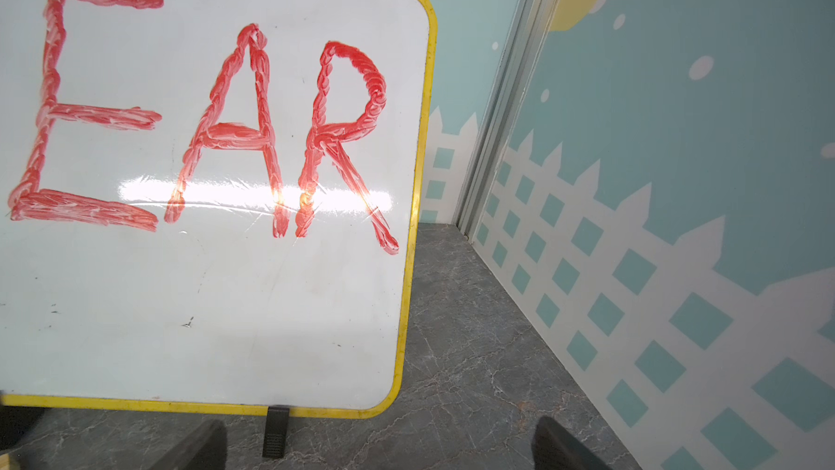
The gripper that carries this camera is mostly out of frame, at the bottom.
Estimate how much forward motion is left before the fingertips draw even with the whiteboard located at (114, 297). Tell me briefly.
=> 9.4 cm.
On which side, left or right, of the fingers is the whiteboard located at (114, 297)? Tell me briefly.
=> Left, as far as I can tell.
